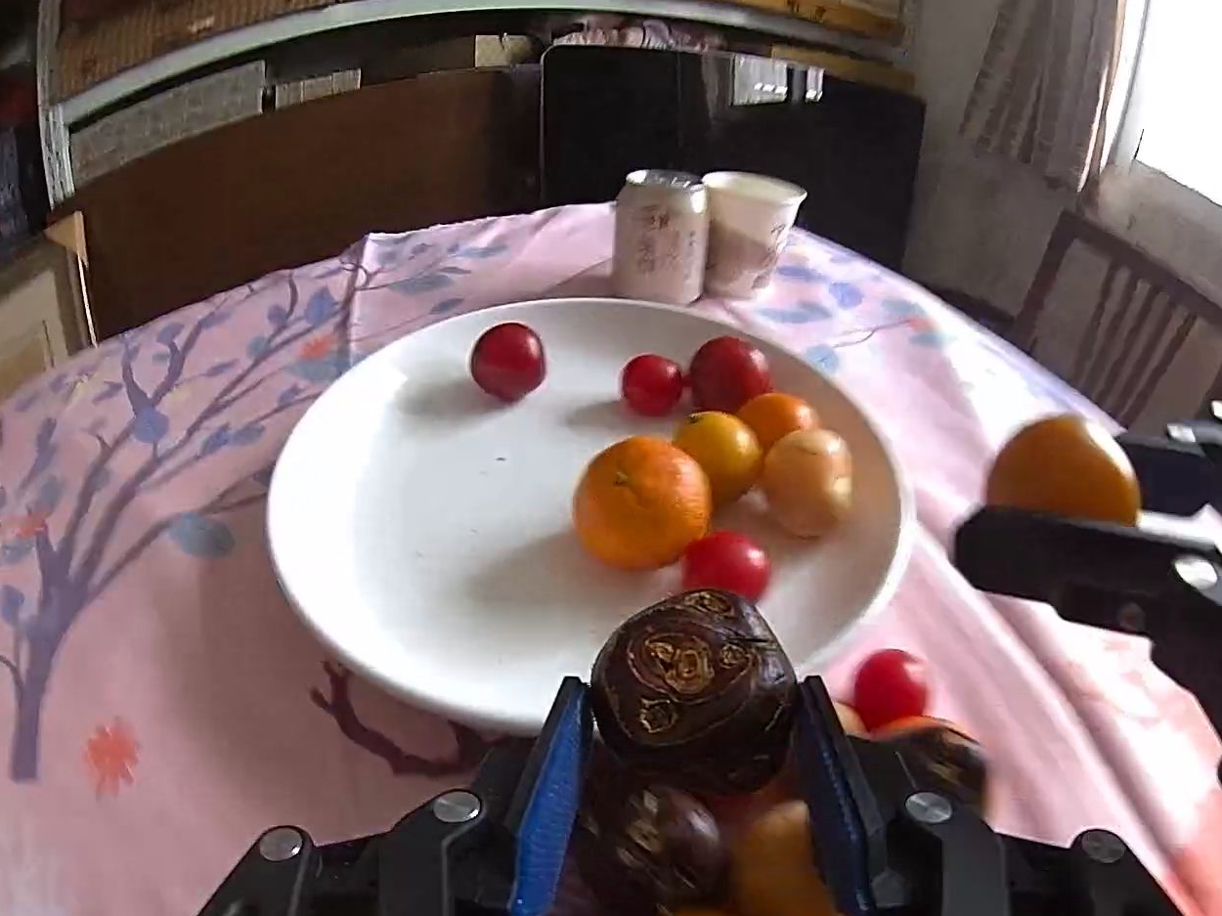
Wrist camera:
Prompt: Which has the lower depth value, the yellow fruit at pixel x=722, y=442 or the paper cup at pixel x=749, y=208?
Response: The yellow fruit.

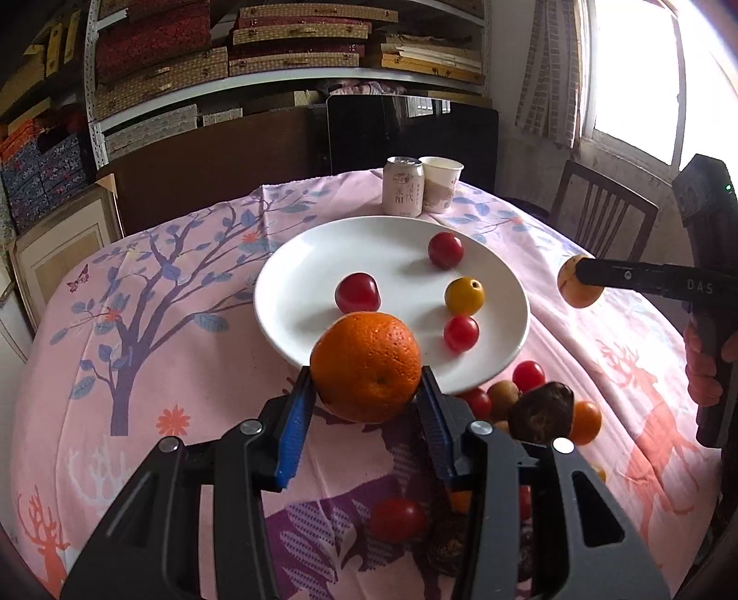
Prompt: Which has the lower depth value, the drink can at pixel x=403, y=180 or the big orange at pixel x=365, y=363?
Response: The big orange.

